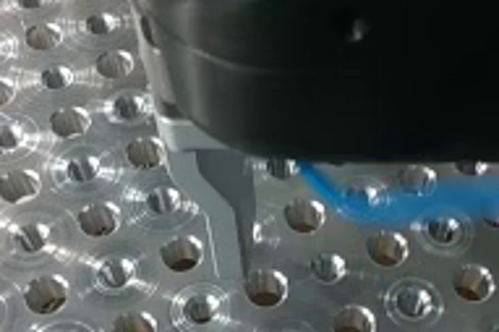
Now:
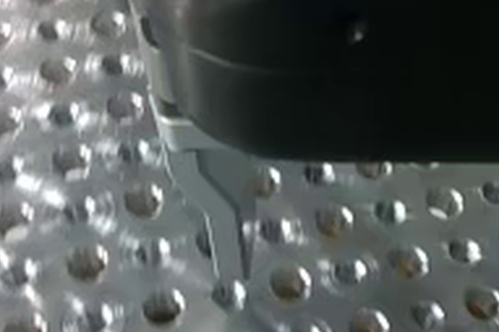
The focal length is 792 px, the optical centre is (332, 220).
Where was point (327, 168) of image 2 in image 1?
hidden
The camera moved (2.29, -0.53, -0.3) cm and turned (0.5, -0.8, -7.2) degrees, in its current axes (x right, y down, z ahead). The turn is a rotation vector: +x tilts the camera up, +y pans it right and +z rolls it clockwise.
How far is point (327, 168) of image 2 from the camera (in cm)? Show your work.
Same point in image 1: hidden, so can't triangulate
Depth by eye ≈ 19.6 cm
